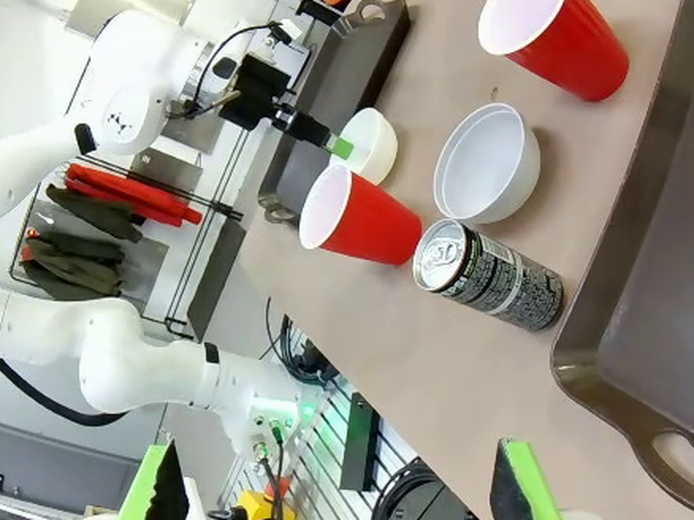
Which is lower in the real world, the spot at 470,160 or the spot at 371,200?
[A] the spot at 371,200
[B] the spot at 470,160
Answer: B
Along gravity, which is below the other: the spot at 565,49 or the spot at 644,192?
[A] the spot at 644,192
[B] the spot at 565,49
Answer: A
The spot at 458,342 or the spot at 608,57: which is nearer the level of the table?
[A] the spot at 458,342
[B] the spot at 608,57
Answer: A
